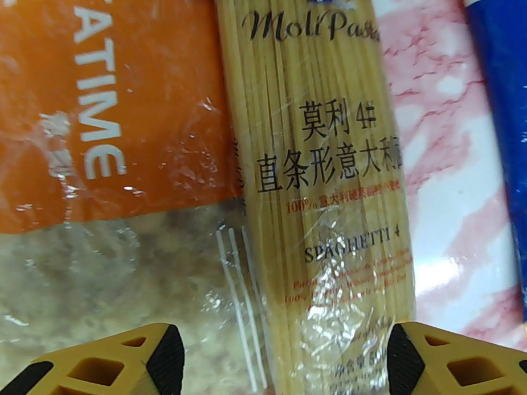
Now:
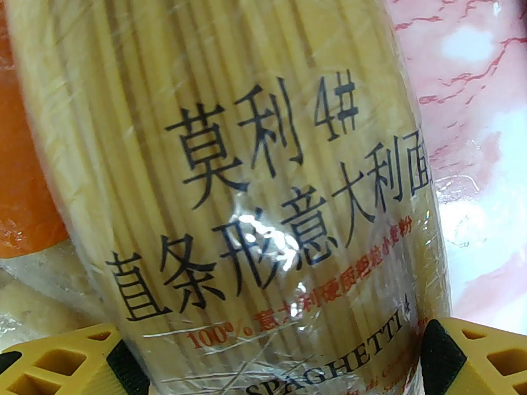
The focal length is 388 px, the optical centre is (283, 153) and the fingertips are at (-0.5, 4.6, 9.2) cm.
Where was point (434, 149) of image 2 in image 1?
[437, 138]
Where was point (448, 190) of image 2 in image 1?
[446, 160]
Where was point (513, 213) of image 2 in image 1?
[483, 175]
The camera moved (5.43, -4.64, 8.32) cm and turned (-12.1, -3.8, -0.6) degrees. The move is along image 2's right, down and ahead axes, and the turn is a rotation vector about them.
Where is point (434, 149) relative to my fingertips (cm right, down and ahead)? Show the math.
Same point in image 1: (437, 138)
Lens distortion: small
Corrected for the turn = (437, 138) rotated by (12.1, 3.8, 0.6) degrees = (474, 54)
Parallax in y = 54 - 149 = -95 px
Pixels from centre = 54 - 153 = -99 px
Depth = (focal length * move down - pixels from centre * move ahead) / parallax = (388 * (-4.64) - (-99) * 8.32) / (-95) = (-1800.32 - (-823.68)) / (-95) = -976.64 / (-95) = 10.3 cm
Right of the camera: about 4.3 cm
Down from the camera: about -0.1 cm
Offset = (right, down, depth) - fingertips = (4.3, -0.1, 10.3) - (-0.5, 4.6, 9.2) = (4.8, -4.7, 1.1) cm
Between the fingers? no
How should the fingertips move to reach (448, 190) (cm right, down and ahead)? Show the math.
Same point in image 1: (446, 160)
Lens distortion: small
Corrected for the turn = (446, 160) rotated by (12.1, 3.8, 0.6) degrees = (481, 78)
Parallax in y = 78 - 190 = -112 px
Pixels from centre = 78 - 153 = -75 px
Depth = (focal length * move down - pixels from centre * move ahead) / parallax = (388 * (-4.64) - (-75) * 8.32) / (-112) = (-1800.32 - (-624)) / (-112) = -1176.32 / (-112) = 10.5 cm
Right of the camera: about 4.8 cm
Down from the camera: about 1.1 cm
Offset = (right, down, depth) - fingertips = (4.8, 1.1, 10.5) - (-0.5, 4.6, 9.2) = (5.3, -3.5, 1.3) cm
Between the fingers? no
